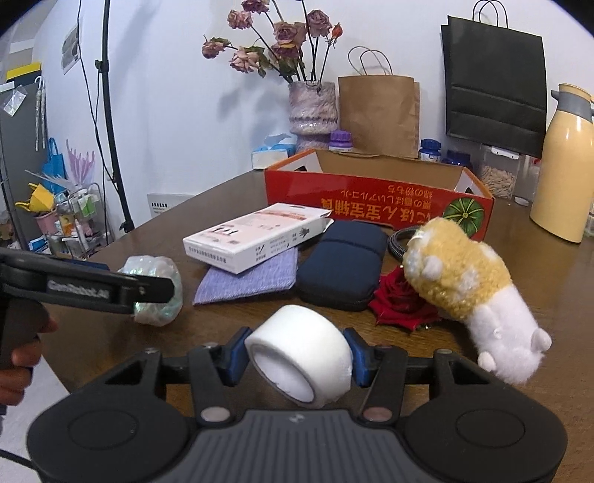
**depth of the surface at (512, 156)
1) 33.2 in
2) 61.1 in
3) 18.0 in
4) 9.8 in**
3

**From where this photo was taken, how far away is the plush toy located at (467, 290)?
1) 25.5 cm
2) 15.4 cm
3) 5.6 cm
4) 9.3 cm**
2

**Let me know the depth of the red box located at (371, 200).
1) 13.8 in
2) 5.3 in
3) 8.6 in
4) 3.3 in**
1

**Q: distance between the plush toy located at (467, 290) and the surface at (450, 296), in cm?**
1.4 cm

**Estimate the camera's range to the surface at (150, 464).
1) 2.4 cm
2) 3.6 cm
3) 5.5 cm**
2

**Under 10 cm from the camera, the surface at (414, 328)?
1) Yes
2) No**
2

